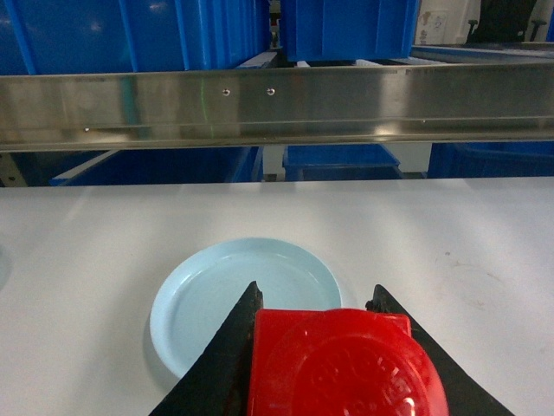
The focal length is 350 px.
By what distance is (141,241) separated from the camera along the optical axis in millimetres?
447

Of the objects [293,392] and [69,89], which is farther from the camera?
[69,89]

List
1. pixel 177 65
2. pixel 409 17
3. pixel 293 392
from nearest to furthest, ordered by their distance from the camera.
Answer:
1. pixel 293 392
2. pixel 177 65
3. pixel 409 17

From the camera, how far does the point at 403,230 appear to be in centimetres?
45.4

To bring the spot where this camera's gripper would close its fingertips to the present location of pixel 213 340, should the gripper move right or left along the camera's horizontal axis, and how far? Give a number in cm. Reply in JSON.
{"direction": "left", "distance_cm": 2.4}

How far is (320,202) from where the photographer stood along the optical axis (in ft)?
1.67

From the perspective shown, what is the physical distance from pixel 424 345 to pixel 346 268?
333 mm

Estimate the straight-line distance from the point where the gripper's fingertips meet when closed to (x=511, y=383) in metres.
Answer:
0.29

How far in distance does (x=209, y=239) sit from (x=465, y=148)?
60.6cm

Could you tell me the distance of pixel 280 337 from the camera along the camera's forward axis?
0.07 m

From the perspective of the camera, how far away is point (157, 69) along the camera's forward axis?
1.417 feet

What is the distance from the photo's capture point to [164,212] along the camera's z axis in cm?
49.7

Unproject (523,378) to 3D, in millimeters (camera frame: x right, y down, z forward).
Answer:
(205, 139, 296)

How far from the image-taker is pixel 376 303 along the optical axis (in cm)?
8.6

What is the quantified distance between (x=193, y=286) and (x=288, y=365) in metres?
0.33

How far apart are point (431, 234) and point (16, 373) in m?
0.47

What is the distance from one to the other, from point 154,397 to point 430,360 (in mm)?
283

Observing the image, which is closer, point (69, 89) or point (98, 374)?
point (98, 374)

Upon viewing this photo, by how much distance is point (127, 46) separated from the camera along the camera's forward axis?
418mm

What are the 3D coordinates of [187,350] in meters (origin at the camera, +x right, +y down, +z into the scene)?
(-0.089, 0.124, 0.318)

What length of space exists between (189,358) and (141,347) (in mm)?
50

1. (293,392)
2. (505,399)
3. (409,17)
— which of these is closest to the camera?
(293,392)

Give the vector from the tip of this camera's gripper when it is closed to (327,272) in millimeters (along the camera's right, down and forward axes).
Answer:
(37, 38, 267)

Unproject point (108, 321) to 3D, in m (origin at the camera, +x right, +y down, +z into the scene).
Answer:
(-0.177, 0.106, 0.348)

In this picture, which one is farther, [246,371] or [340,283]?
[340,283]

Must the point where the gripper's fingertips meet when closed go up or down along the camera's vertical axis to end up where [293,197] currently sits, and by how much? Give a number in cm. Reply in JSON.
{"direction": "up", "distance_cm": 5.1}

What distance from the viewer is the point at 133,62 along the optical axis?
42.5 centimetres
